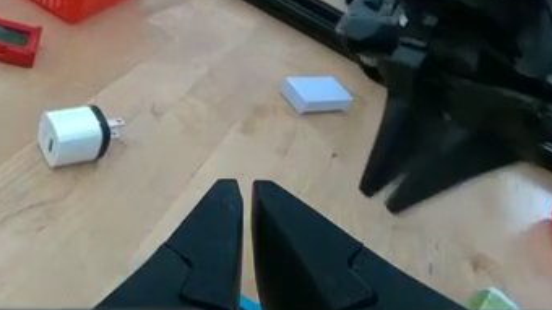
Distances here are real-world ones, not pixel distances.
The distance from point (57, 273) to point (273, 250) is 20.6 centimetres.
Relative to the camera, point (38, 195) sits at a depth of 28.4 centimetres.
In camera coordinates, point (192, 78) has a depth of 43.6 centimetres.
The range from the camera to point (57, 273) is 25.8 centimetres.
